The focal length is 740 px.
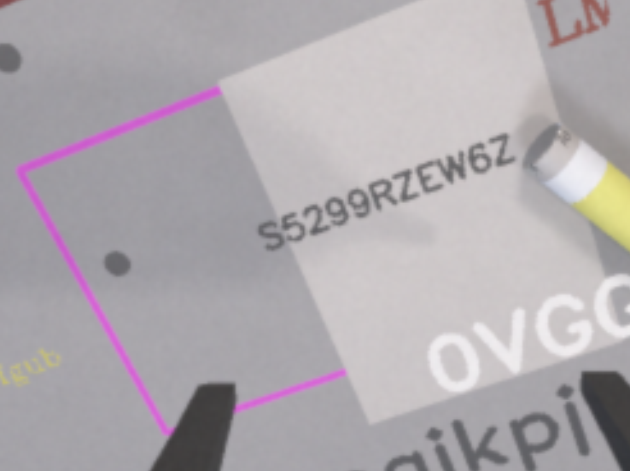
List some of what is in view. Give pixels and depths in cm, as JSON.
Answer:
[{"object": "battery", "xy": [610, 200], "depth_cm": 18.0}]

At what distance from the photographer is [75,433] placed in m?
0.23

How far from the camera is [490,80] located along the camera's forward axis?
0.615 feet

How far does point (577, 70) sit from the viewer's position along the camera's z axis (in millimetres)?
185

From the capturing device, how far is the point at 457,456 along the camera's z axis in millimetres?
223

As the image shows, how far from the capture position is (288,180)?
0.20 m

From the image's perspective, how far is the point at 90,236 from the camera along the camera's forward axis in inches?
8.18
